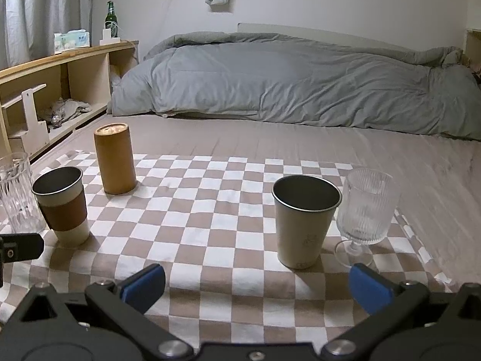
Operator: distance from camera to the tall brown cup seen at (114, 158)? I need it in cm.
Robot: 46.0
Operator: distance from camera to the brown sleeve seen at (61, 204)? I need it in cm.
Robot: 31.5
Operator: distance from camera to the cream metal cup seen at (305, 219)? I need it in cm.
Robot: 30.7
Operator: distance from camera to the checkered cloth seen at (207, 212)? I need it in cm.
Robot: 45.7
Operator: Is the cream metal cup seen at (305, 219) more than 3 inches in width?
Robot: no
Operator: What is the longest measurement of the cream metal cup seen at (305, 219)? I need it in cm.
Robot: 11.7
